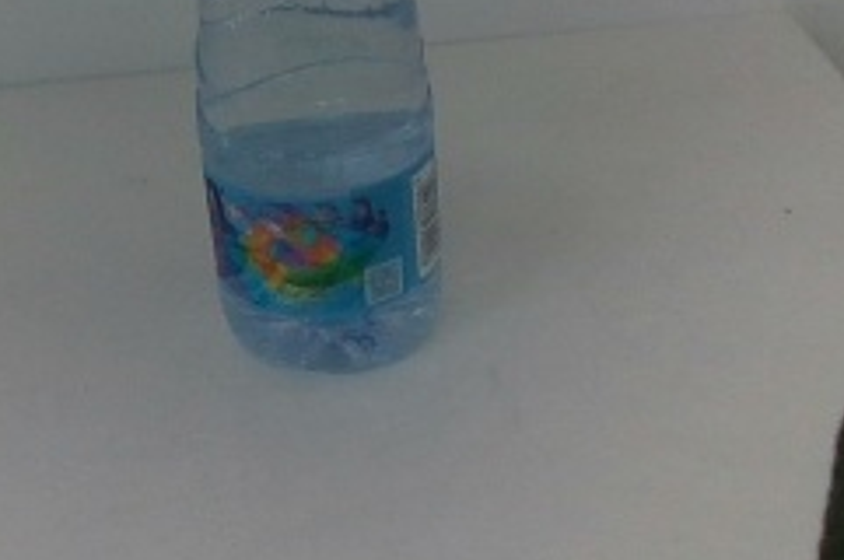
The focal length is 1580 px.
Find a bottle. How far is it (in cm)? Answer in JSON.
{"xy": [309, 33], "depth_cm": 40.6}
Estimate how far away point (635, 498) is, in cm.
39.1
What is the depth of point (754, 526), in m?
0.38
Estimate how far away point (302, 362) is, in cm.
44.5
